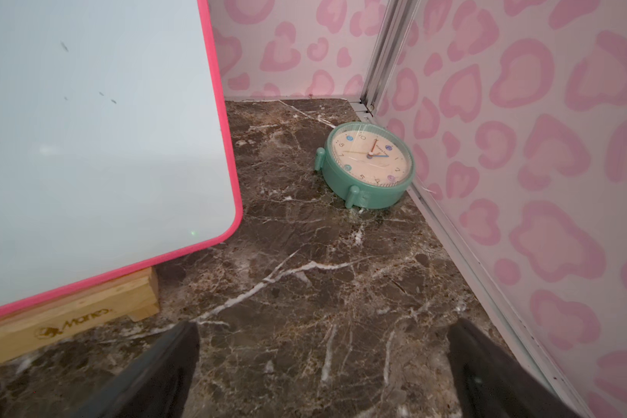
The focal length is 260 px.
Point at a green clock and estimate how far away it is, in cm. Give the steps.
Location: (364, 161)
Edges: (335, 127), (396, 200)
Size in the image = sqrt((396 - 335)^2 + (200 - 127)^2) = 95 px
Physical size: about 12.5 cm
Depth = focal length * physical size / size in the image = 260 * 12.5 / 95 = 34.2 cm
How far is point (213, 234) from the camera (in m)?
0.208
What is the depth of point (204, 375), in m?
0.197
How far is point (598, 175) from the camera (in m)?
0.256
